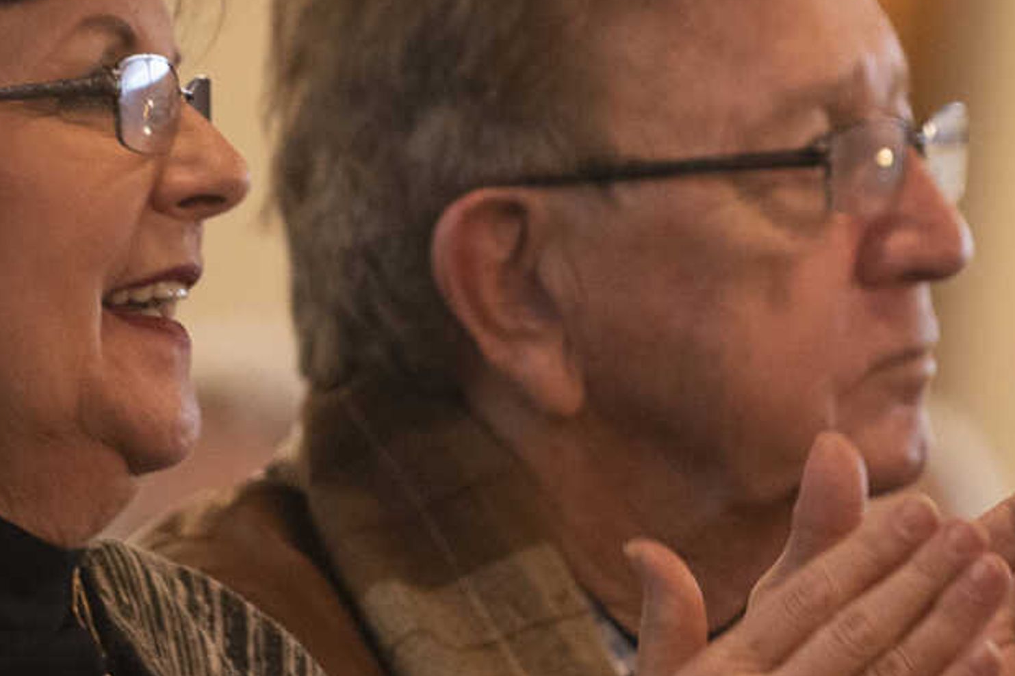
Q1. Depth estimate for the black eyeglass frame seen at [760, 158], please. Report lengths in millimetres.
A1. 1364 millimetres

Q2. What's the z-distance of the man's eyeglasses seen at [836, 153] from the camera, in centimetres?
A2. 136.5 centimetres

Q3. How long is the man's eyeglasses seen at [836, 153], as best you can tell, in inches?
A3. 6.0 inches

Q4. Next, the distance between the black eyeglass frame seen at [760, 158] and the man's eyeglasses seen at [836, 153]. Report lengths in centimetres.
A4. 2.6 centimetres

